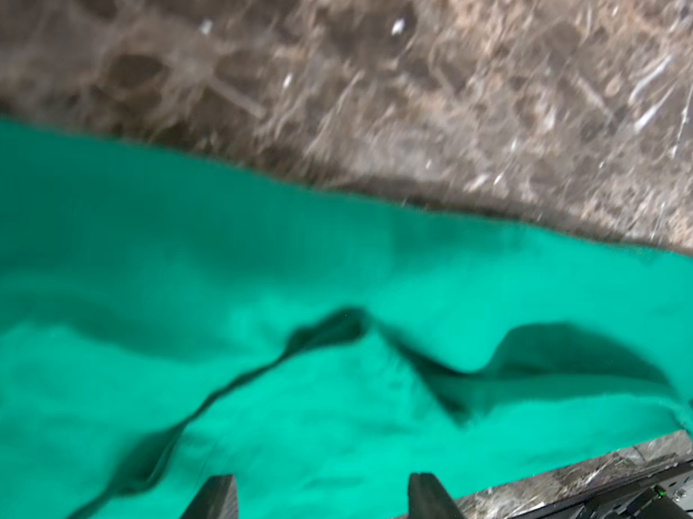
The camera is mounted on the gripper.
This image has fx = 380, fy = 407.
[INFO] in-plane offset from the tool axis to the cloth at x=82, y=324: Left by 7cm, then up by 3cm.
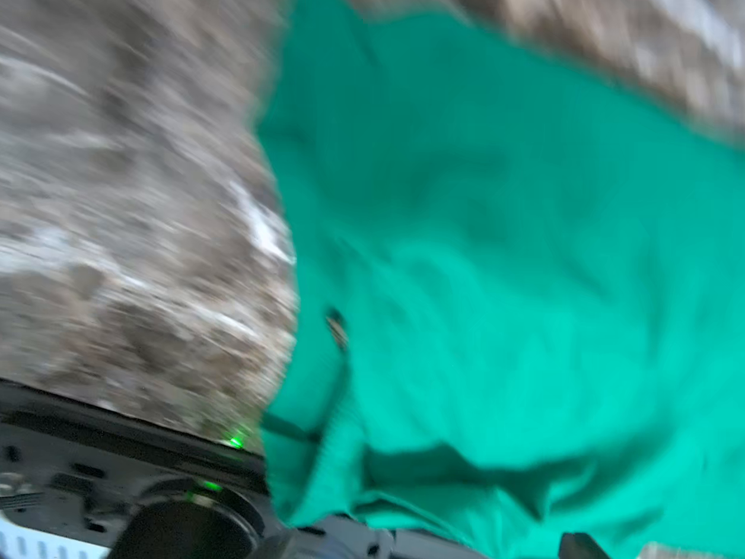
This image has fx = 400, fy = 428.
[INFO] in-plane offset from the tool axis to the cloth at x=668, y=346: Right by 10cm, then up by 1cm.
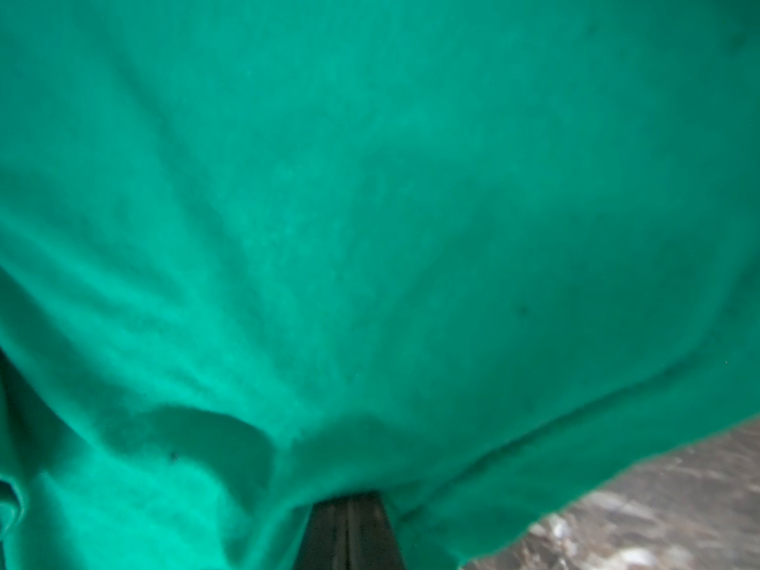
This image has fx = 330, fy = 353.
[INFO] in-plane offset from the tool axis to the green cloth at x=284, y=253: Left by 2cm, then up by 6cm.
